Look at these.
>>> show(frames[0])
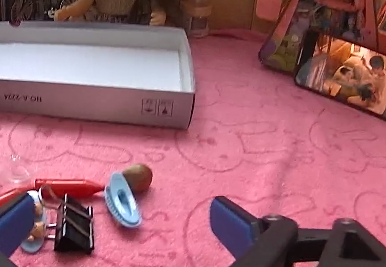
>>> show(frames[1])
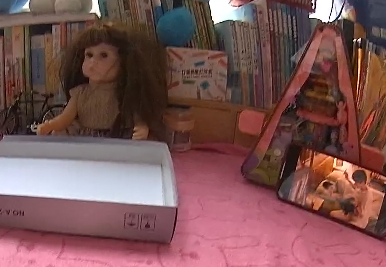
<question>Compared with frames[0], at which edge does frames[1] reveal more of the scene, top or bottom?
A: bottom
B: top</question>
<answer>B</answer>
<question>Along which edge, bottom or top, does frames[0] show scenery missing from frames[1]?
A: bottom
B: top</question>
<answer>A</answer>
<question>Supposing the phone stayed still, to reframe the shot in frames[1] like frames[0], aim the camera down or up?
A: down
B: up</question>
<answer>A</answer>
